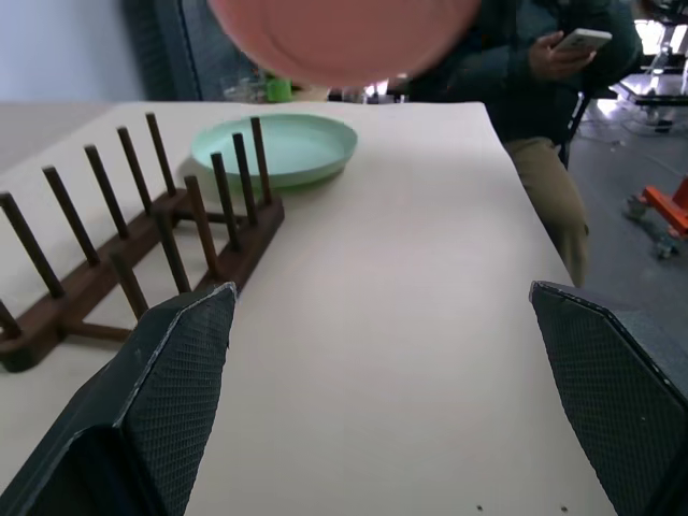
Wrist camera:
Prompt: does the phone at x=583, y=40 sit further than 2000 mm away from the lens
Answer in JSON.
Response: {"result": false}

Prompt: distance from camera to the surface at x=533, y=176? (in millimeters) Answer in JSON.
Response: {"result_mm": 906}

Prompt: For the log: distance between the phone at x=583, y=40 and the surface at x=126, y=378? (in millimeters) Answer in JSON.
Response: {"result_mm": 969}

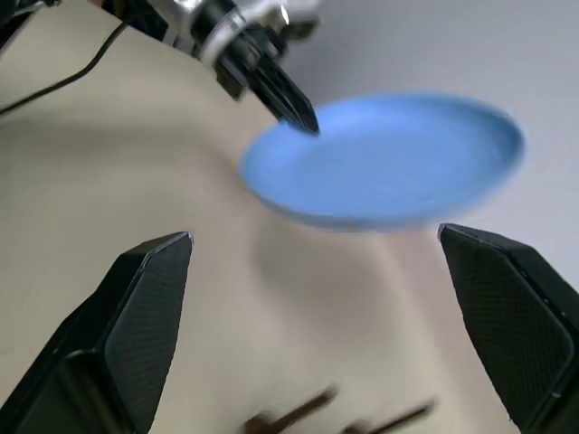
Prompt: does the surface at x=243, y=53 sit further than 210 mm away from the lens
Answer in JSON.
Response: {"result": true}

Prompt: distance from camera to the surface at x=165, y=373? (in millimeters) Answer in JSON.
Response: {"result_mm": 79}

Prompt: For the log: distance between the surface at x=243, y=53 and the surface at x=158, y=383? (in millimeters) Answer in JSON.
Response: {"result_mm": 273}

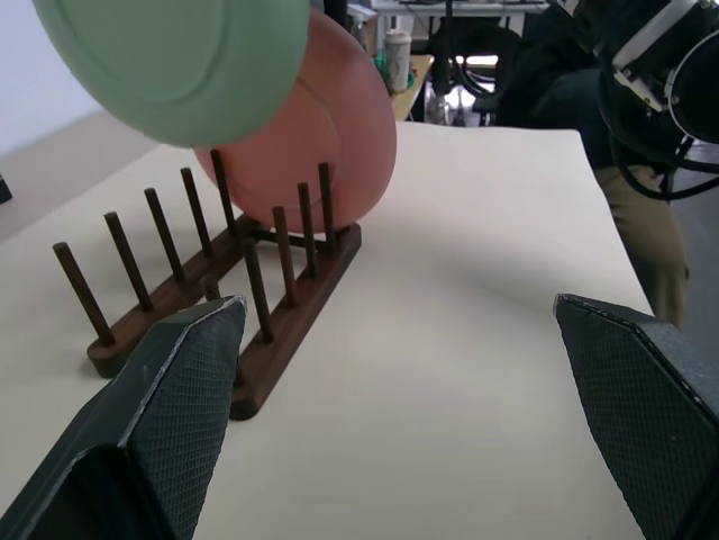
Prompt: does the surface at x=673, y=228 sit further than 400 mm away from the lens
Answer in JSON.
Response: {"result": true}

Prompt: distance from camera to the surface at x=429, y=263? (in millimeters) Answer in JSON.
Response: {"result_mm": 382}

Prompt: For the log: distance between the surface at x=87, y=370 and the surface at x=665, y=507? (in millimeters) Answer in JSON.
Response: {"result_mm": 328}

